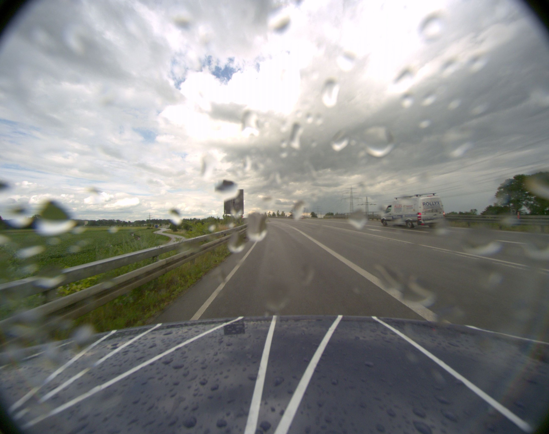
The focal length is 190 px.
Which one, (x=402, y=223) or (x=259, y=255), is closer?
(x=259, y=255)

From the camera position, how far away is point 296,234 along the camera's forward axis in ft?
56.5

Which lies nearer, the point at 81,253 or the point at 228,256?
the point at 228,256

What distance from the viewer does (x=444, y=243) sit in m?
9.20

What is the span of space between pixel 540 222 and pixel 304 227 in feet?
59.6

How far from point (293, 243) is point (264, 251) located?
2.42m

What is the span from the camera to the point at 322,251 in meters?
8.74

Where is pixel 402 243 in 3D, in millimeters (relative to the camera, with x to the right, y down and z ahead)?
(6413, 1237, 9760)

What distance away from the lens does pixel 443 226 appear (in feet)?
42.4

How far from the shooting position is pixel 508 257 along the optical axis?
6280mm

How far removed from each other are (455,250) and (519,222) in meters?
8.22

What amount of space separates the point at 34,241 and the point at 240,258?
103 m

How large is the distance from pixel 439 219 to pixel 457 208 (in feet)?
4.61

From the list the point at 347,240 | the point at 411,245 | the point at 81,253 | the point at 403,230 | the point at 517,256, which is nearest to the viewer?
the point at 517,256

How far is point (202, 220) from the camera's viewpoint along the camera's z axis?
7840 cm

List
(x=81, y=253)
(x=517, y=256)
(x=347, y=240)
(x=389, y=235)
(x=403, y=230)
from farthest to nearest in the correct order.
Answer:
(x=81, y=253) → (x=403, y=230) → (x=389, y=235) → (x=347, y=240) → (x=517, y=256)

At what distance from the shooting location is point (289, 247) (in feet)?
32.9

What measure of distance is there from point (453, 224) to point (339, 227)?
31.6 ft

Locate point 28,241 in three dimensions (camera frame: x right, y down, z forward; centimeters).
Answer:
(-8457, 765, 6603)

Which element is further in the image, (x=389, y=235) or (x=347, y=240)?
(x=389, y=235)

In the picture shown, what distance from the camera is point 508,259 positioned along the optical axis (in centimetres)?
611

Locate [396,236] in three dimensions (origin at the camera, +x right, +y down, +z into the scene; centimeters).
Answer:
(761, 111, 1209)

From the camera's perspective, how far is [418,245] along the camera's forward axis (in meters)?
9.04
